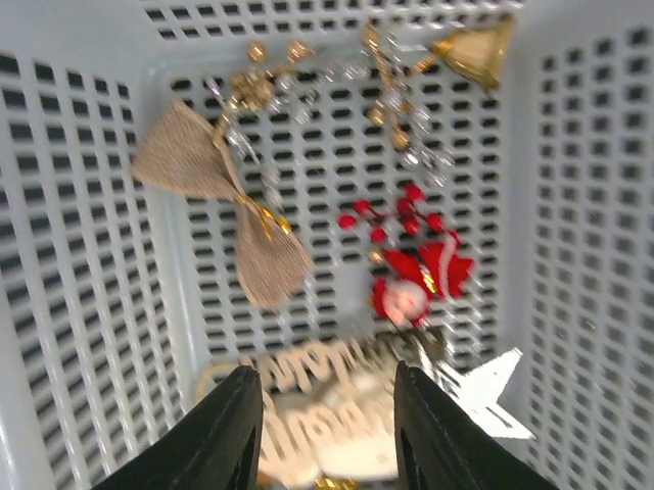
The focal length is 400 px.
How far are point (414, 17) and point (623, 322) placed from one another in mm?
165

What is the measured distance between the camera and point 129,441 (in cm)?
18.1

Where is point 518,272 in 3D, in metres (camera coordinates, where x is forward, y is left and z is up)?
(0.227, -0.108, -0.014)

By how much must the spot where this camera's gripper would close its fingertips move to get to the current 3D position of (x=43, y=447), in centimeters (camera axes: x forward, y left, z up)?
(4.2, 10.0, -3.6)

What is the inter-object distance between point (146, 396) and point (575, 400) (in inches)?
8.50

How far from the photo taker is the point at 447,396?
7.4 cm

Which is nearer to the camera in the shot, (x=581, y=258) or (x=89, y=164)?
(x=89, y=164)

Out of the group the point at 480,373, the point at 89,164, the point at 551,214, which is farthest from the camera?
the point at 480,373

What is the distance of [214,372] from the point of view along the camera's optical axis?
0.740 feet

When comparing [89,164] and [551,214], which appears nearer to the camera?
[89,164]

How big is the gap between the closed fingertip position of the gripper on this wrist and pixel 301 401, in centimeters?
13.9

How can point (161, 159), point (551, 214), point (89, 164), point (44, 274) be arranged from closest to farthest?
point (44, 274)
point (89, 164)
point (161, 159)
point (551, 214)

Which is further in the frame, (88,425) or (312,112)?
(312,112)

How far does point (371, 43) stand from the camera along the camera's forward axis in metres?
0.180

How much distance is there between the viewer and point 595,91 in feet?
0.564

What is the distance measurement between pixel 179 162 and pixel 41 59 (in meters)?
0.063

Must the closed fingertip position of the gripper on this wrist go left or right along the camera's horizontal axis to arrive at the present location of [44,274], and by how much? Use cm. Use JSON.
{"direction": "left", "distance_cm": 10.0}

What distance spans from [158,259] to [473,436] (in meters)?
0.180

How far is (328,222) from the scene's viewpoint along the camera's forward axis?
21.6 centimetres

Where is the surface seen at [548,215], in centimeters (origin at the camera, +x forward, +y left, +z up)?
(20.5, -11.3, 1.6)

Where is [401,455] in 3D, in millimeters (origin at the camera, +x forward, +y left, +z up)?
(87, -16, -45)

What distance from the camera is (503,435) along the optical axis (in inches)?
9.65

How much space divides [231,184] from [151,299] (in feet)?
0.228

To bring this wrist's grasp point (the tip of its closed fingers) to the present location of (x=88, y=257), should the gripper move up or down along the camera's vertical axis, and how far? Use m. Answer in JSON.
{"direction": "up", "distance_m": 0.029}

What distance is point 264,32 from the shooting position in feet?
0.594

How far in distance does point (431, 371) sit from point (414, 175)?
0.368ft

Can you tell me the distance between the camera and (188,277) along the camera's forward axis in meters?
0.216
